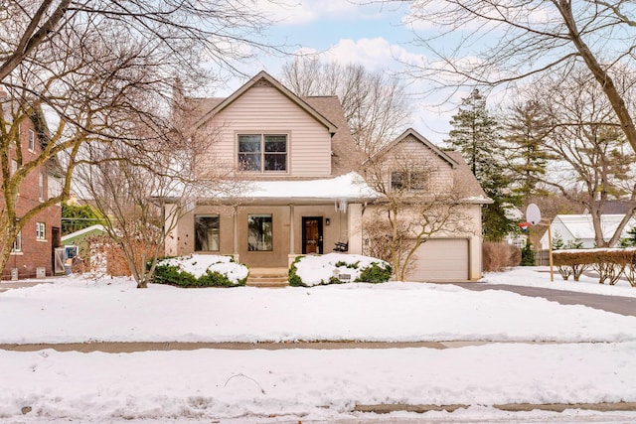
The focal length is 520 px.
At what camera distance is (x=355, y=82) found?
115 ft

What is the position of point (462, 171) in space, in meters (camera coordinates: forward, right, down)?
(24.52, 6.86, -1.93)

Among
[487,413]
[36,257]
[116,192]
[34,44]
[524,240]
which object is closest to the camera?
[487,413]

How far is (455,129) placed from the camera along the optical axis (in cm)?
3666

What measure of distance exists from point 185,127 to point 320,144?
8.77 m

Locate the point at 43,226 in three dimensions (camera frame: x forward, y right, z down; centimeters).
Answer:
(2928, -1558, 85)

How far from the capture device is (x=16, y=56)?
20.6 ft

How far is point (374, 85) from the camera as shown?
34969 mm

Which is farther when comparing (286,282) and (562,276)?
(562,276)

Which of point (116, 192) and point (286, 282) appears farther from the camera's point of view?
point (286, 282)

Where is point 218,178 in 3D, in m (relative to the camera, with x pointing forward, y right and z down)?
(15.11, -2.92, -0.99)

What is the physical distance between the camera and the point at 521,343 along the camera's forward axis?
8289 millimetres

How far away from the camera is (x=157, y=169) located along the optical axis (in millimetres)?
13625

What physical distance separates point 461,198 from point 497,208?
61.2 feet

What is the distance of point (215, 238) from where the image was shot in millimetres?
20859

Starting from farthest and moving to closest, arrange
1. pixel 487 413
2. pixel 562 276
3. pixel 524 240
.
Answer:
pixel 524 240, pixel 562 276, pixel 487 413

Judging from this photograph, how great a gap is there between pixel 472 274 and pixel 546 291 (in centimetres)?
532

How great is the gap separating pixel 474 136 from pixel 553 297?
75.8ft

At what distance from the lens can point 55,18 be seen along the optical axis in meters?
6.31

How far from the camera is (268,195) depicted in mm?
18594

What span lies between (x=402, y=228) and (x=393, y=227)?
0.88 meters

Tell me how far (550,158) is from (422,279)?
1376 cm

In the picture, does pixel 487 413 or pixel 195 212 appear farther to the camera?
pixel 195 212
